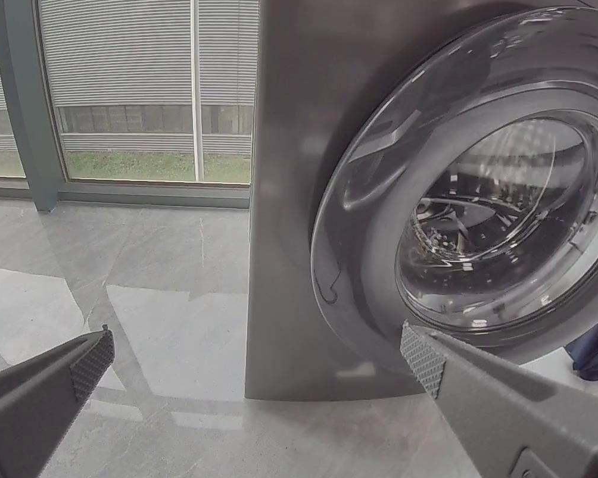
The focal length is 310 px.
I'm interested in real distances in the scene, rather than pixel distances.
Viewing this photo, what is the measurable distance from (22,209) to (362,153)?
1302 mm

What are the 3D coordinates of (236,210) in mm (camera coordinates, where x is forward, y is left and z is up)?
(1109, 225, 101)

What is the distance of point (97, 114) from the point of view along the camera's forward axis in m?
0.87

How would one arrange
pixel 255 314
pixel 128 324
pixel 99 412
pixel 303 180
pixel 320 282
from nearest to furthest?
pixel 303 180
pixel 320 282
pixel 255 314
pixel 99 412
pixel 128 324

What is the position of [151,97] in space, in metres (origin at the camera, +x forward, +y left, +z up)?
(0.869, 0.480, 0.455)

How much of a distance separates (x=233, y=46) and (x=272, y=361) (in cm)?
84.9

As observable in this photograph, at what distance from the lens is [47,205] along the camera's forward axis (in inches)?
36.31

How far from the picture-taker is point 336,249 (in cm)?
29.9

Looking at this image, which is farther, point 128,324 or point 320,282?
point 128,324

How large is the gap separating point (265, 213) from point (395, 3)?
217mm

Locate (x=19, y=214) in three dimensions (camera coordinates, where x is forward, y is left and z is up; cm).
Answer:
(88.7, 104.6, 4.6)

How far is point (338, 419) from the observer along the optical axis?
0.60 m

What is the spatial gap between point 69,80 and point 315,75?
1040 mm

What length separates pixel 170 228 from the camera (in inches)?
38.62

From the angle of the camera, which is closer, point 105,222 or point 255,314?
point 255,314

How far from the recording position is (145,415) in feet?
1.75

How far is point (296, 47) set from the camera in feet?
0.68

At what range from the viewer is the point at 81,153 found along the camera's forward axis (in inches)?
37.64

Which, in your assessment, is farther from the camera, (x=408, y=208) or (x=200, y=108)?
(x=200, y=108)

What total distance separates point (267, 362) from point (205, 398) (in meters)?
0.21

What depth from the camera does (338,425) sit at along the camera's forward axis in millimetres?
586

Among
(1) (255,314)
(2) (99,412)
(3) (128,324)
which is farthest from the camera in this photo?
(3) (128,324)

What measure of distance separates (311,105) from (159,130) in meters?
0.90
